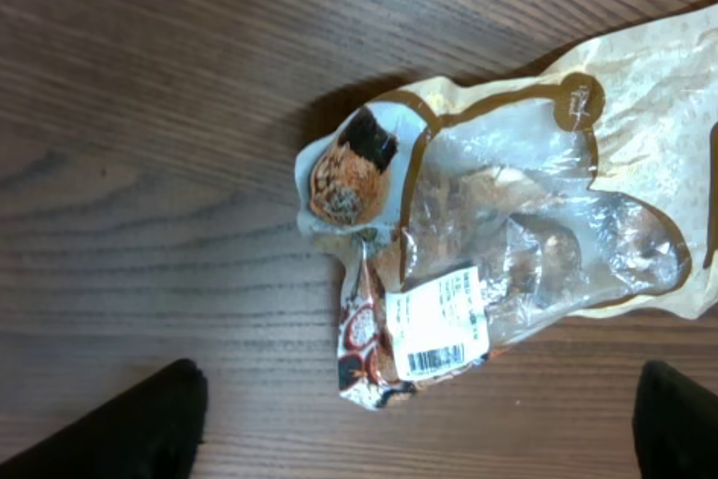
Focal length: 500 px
The side of the gripper that the snack bag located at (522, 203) is on is the right.
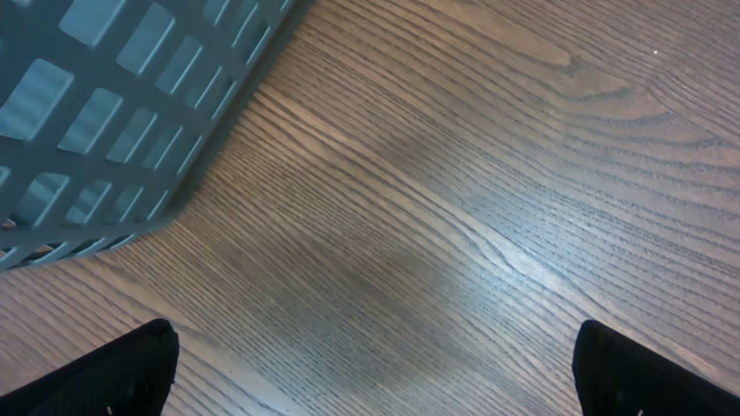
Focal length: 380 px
The side of the gripper that the basket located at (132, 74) is on is the left.
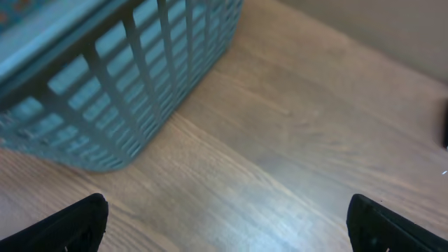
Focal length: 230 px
The side of the gripper that the basket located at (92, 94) is on is the left.
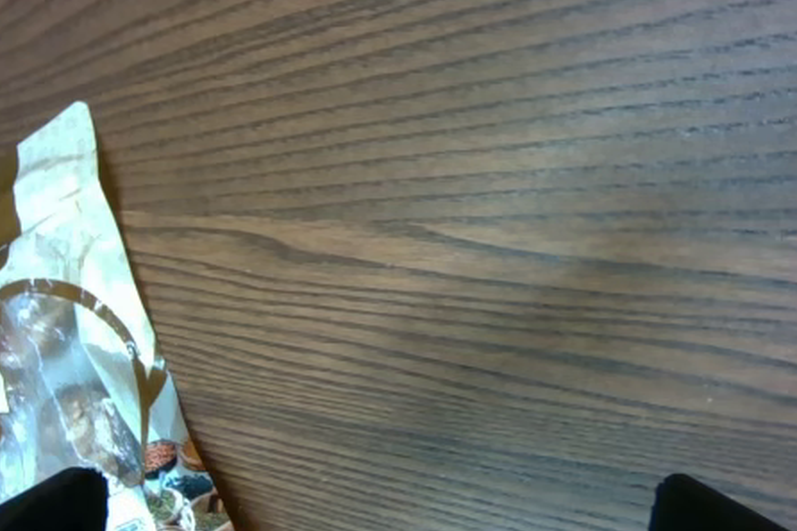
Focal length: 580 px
The side of the gripper that the tan packet is on is the left.
